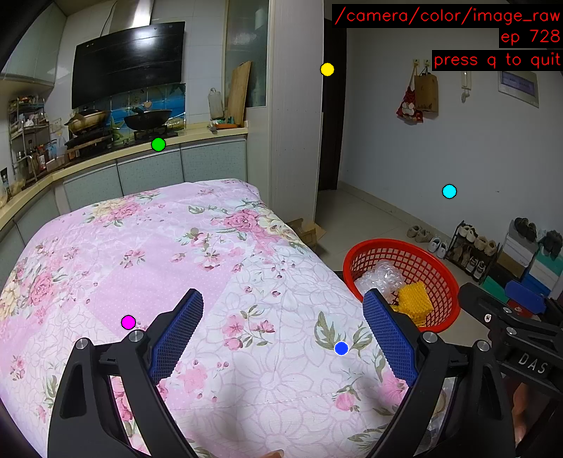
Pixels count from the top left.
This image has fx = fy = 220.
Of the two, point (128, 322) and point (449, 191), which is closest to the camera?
point (128, 322)
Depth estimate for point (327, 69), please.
approx. 1711 millimeters
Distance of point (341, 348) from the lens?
approx. 176 millimeters
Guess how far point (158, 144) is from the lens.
approx. 917 millimeters
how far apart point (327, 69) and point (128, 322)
approx. 2428 millimeters
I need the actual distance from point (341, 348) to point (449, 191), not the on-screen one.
approx. 1859 millimeters
